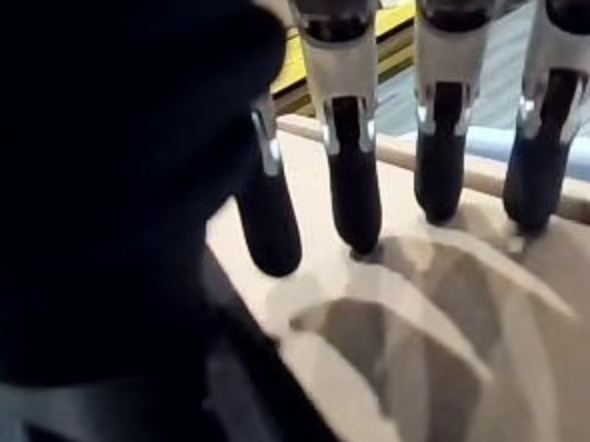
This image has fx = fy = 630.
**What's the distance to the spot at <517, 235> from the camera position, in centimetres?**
Roughly 14.4 cm.

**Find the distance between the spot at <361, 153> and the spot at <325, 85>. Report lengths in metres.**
It's about 0.019 m.

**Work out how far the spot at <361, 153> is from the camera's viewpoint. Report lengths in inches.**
The camera is 5.5 in from the spot at <361, 153>.

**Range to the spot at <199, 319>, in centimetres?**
10.9 cm from the camera.

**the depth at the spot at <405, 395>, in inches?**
It's about 4.7 in away.

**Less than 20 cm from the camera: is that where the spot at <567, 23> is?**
yes

